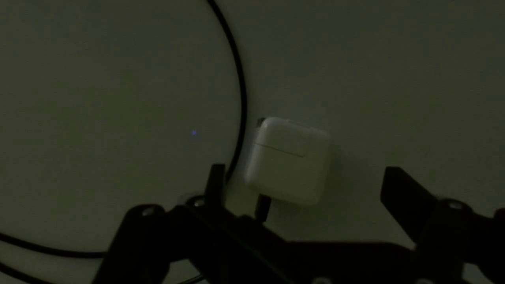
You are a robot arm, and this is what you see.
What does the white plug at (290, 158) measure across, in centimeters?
4.6
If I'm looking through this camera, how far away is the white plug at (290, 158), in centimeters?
16.6
